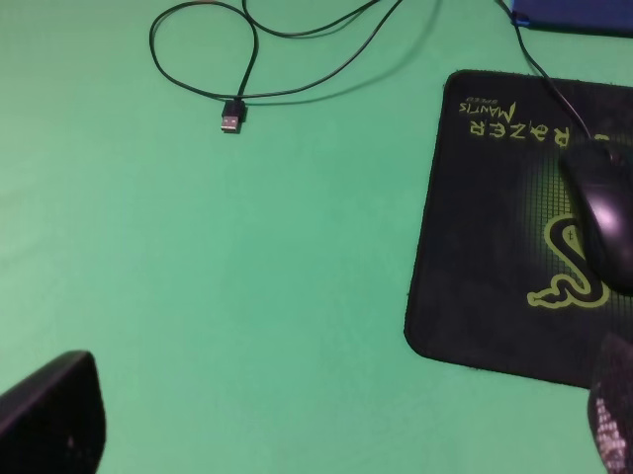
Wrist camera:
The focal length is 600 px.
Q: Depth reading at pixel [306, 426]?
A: roughly 13.5 in
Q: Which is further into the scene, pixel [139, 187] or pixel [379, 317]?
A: pixel [139, 187]
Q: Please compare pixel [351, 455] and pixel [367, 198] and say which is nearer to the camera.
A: pixel [351, 455]
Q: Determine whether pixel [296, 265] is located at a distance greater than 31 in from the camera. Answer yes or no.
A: no
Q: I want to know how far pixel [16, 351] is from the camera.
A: roughly 14.9 in
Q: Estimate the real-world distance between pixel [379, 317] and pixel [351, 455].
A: roughly 3.3 in
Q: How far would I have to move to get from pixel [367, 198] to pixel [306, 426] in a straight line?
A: roughly 6.5 in
